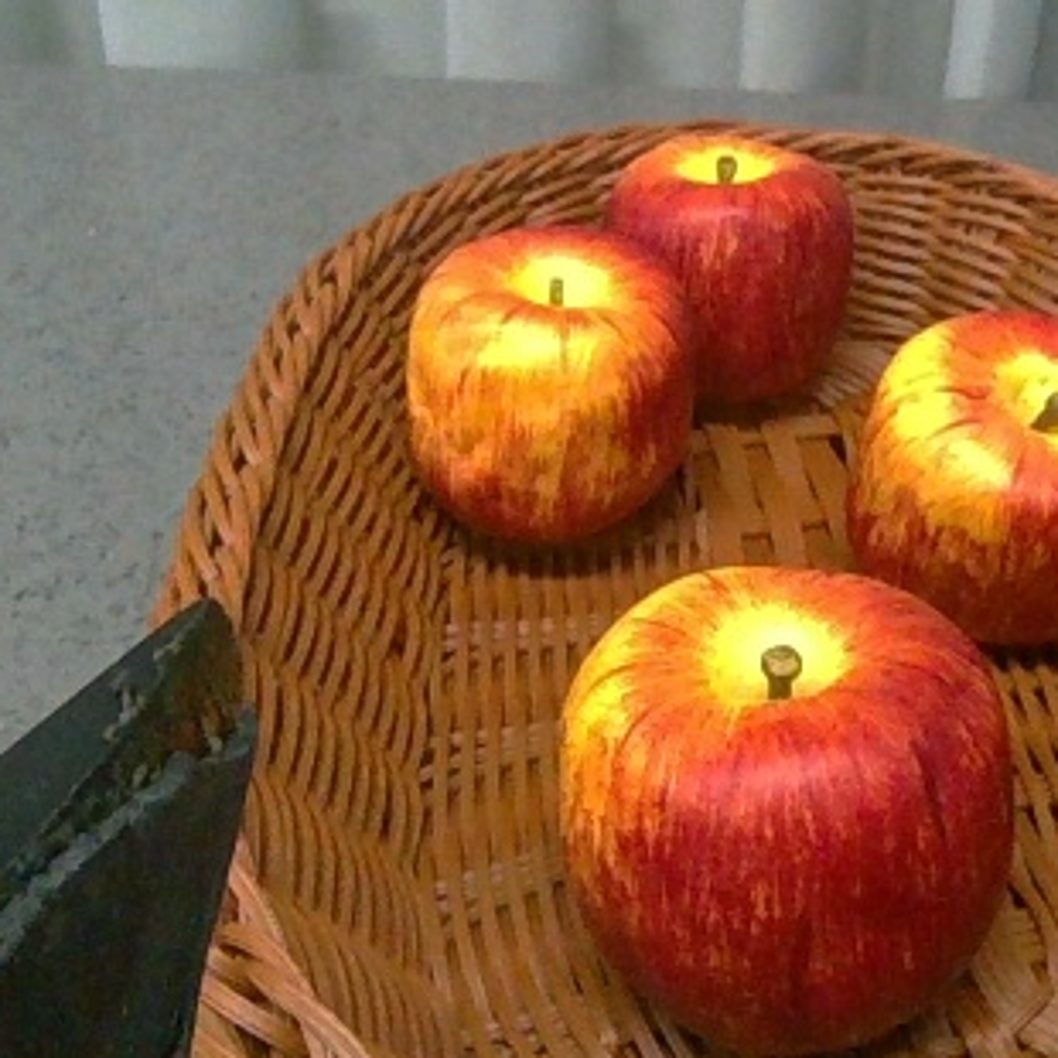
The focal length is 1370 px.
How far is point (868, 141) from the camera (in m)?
0.412
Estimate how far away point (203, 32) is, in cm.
65.6
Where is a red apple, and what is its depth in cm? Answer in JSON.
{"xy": [752, 220], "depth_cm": 34.3}
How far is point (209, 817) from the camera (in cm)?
9.0
